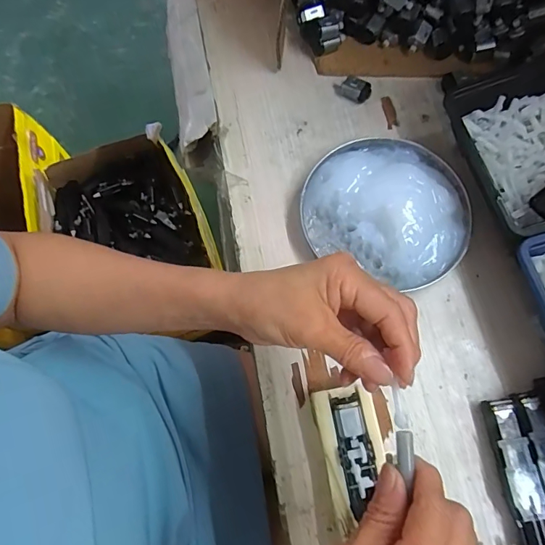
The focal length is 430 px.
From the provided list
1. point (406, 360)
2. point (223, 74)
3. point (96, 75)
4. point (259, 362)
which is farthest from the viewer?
point (96, 75)

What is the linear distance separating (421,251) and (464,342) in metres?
0.084

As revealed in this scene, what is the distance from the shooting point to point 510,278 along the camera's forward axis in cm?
37.0

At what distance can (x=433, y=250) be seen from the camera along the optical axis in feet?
1.181

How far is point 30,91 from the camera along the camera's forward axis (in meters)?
1.257

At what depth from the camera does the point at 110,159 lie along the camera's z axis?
0.753 m

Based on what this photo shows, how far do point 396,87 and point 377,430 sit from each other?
1.084ft

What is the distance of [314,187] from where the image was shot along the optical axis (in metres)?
0.385

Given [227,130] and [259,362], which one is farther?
[227,130]

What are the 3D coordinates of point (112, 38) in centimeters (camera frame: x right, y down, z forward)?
(-49.9, -73.2, 134.2)

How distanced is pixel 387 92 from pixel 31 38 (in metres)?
1.305

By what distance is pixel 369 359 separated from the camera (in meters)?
0.240

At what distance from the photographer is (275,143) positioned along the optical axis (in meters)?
0.415

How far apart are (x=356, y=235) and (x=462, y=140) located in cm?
13.7

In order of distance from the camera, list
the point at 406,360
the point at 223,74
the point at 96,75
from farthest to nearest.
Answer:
1. the point at 96,75
2. the point at 223,74
3. the point at 406,360

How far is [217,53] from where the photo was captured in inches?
17.49

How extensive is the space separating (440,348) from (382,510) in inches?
6.80

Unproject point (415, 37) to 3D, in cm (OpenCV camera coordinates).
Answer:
(14.2, -23.3, 42.6)

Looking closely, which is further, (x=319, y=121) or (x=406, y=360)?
(x=319, y=121)

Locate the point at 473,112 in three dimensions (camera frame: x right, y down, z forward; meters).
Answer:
(0.180, -0.143, 0.385)

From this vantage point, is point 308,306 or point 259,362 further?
point 259,362

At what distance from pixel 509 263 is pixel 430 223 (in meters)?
0.080

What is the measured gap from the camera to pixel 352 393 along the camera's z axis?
1.062 feet
